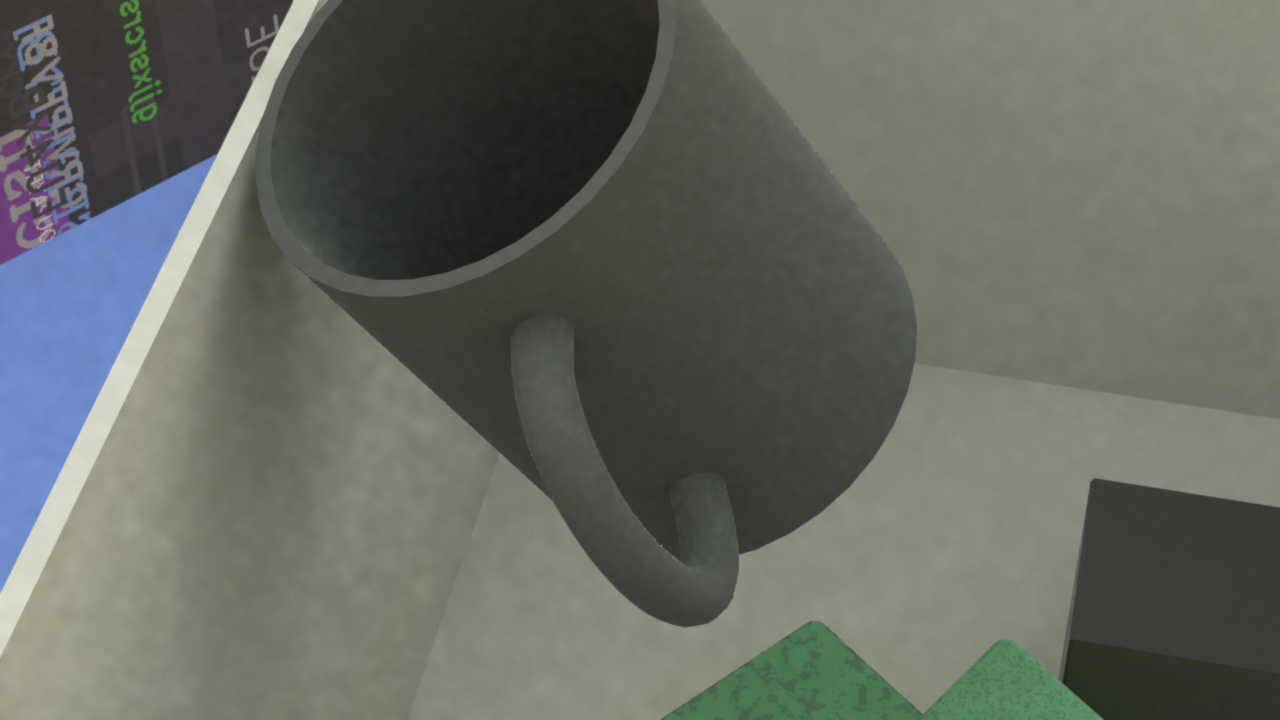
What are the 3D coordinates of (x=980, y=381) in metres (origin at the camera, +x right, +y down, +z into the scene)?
(0.089, 0.006, 0.717)

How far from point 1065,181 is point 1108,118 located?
2.3cm

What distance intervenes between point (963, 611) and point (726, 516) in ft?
0.679

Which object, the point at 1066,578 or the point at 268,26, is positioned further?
the point at 268,26

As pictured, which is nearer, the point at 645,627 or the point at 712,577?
the point at 712,577

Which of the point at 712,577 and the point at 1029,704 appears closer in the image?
the point at 712,577

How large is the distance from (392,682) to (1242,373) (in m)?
0.235

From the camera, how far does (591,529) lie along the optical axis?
1.379 feet

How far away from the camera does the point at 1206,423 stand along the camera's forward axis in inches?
27.79

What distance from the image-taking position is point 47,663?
1.312 ft

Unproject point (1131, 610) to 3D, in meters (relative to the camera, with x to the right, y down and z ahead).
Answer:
(0.105, 0.053, 0.582)

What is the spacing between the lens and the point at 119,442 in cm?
41.6

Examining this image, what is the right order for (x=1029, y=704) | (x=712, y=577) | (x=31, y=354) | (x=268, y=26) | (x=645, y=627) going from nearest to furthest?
(x=712, y=577), (x=1029, y=704), (x=645, y=627), (x=31, y=354), (x=268, y=26)

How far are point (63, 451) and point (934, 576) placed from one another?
0.742 feet

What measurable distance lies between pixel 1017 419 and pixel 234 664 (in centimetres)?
27.6

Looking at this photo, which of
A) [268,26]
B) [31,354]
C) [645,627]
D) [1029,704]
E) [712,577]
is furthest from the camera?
[268,26]

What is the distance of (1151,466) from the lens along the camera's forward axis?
69.6 centimetres

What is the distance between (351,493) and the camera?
0.558 m

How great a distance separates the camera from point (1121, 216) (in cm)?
67.0

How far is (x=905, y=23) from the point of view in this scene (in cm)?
64.2

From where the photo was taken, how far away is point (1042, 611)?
2.175 feet

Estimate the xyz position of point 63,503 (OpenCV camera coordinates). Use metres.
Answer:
(-0.085, 0.021, 0.401)

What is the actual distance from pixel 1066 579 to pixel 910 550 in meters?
0.039
